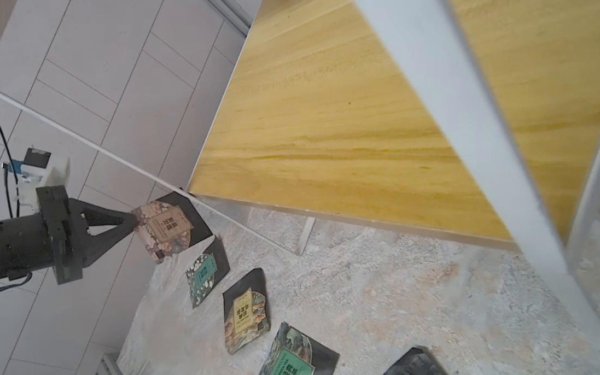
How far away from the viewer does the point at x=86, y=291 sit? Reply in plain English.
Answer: Estimated at 68.5 cm.
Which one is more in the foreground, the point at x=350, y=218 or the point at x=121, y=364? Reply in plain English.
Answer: Closer: the point at x=350, y=218
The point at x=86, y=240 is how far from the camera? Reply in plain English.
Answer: Looks like 40.9 cm.
